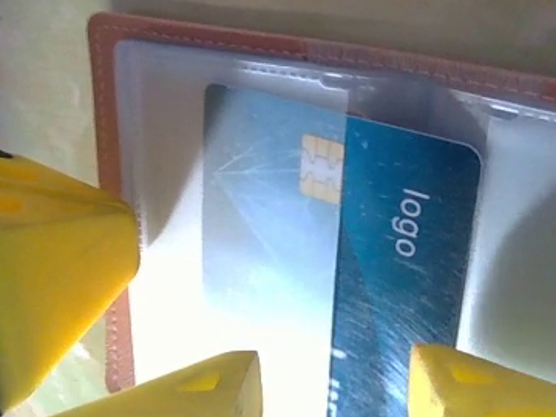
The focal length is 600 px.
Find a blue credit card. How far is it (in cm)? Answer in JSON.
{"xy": [410, 183], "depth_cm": 9.9}
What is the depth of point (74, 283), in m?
0.12
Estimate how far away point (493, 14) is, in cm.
9.2
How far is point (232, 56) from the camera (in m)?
0.12
